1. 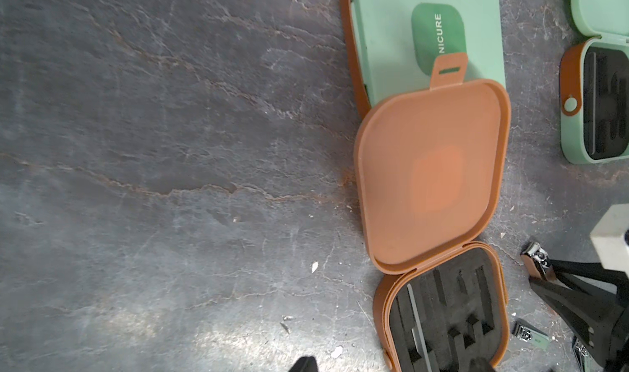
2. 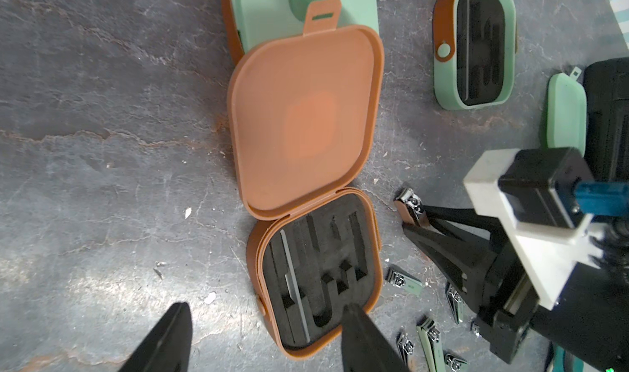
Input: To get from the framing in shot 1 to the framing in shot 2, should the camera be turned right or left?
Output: right
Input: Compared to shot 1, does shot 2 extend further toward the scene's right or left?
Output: right
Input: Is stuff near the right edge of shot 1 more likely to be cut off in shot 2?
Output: no
